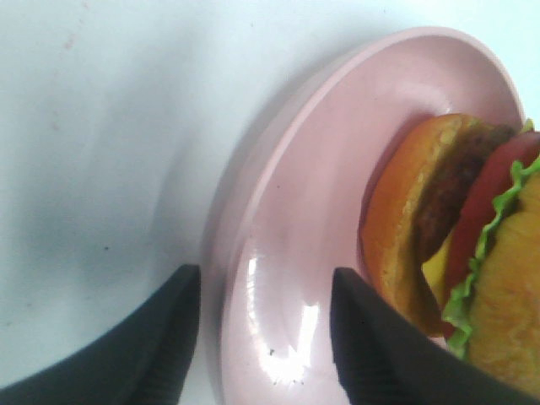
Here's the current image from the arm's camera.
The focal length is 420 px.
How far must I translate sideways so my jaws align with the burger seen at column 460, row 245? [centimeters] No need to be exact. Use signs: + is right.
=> 7
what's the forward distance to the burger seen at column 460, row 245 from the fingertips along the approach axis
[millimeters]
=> 35
